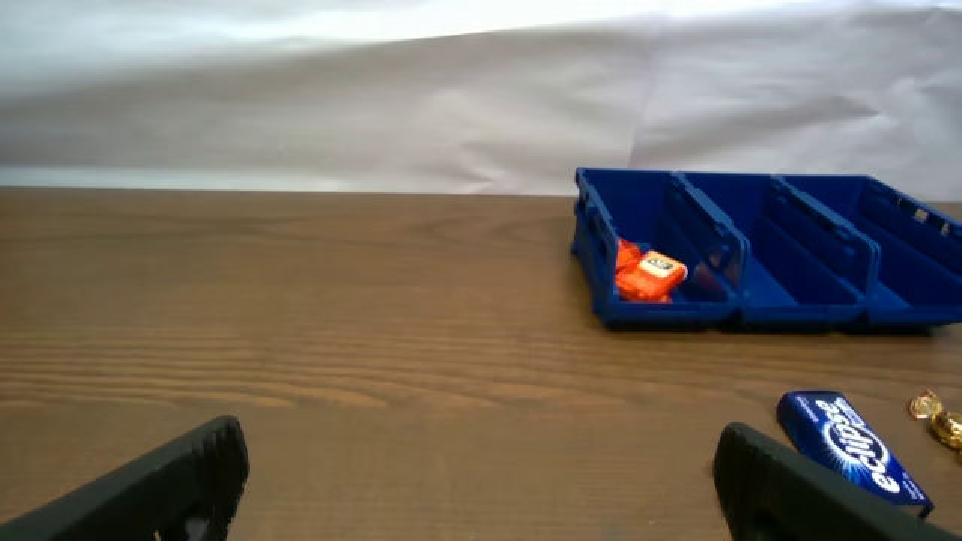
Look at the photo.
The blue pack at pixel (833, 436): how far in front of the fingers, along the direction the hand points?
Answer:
14.9 centimeters
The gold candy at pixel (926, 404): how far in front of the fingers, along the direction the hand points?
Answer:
20.1 centimeters
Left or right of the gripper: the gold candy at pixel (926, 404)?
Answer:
Right
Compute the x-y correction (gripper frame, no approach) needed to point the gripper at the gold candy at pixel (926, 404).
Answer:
Right: 29.6 centimeters and down: 15.3 centimeters
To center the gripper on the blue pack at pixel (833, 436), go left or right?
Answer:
Right
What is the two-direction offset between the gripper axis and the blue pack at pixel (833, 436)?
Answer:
Right: 20.0 centimeters and down: 13.5 centimeters
